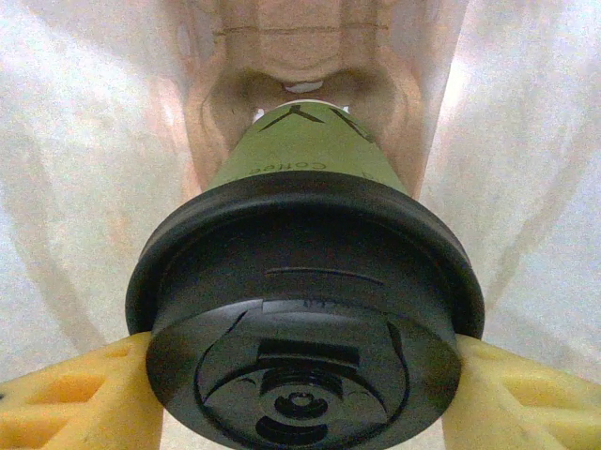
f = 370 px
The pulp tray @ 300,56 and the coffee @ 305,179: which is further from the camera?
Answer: the pulp tray
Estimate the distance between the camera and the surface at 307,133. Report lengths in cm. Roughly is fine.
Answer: 11cm
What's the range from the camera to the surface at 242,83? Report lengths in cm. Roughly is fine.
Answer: 17cm
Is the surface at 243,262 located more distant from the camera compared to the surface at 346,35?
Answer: no
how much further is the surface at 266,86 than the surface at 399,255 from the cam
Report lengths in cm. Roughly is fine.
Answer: 11cm
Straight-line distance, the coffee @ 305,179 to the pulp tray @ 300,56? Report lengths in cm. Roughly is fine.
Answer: 11cm
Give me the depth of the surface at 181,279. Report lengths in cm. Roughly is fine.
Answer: 7cm
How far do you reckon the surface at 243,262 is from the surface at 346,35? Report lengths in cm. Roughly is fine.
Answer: 13cm
